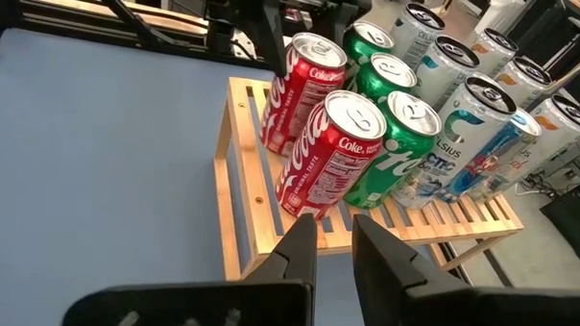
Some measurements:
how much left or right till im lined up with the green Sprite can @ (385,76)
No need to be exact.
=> 6 centimeters right
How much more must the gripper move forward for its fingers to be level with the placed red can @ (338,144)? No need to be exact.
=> roughly 13 centimeters
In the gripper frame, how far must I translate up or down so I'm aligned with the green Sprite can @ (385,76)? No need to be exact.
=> 4 centimeters up
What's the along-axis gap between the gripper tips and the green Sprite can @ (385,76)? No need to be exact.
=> roughly 23 centimeters
